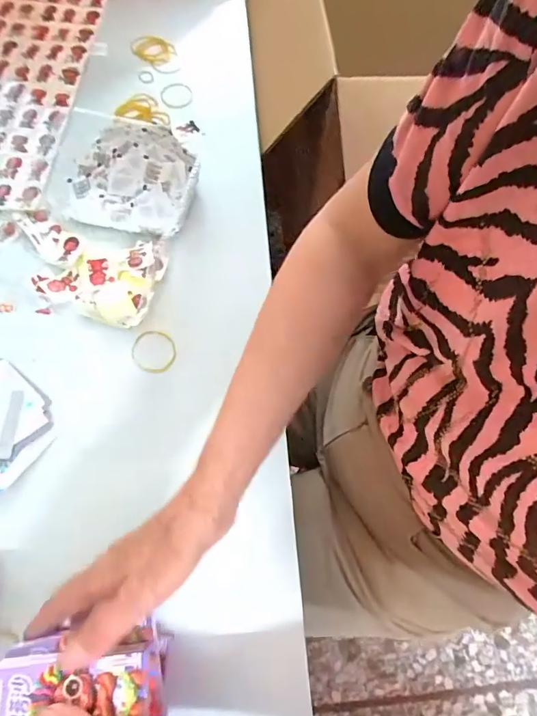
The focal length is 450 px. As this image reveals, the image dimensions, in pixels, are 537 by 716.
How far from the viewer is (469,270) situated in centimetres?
25.6

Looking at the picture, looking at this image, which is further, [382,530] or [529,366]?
[382,530]

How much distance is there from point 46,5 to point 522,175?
71.6 cm

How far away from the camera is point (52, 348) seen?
0.427 m

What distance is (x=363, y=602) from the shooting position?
0.445 metres

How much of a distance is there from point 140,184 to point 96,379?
0.228m

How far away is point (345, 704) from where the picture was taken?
2.919 ft

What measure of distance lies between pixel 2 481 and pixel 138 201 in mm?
313

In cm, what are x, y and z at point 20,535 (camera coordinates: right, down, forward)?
(-20.1, 14.4, 36.2)

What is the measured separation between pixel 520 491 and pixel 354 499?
0.229 meters

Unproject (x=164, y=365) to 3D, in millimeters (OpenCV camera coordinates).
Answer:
(-101, 7, 434)

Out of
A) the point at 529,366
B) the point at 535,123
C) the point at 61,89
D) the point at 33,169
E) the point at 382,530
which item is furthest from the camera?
the point at 61,89

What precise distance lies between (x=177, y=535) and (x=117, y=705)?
10.1cm

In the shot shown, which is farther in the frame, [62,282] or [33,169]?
[33,169]

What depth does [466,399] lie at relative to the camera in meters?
0.294

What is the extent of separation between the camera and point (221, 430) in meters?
0.301

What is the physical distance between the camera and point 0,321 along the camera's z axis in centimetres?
43.6

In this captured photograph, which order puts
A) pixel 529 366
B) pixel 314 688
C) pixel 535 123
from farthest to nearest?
pixel 314 688, pixel 529 366, pixel 535 123

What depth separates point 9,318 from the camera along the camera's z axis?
0.438m

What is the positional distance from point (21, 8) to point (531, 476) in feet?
2.692

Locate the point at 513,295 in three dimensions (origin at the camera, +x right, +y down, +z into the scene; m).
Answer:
(0.125, -0.032, 0.228)

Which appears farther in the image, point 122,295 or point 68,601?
point 122,295

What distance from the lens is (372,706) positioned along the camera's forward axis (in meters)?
0.893
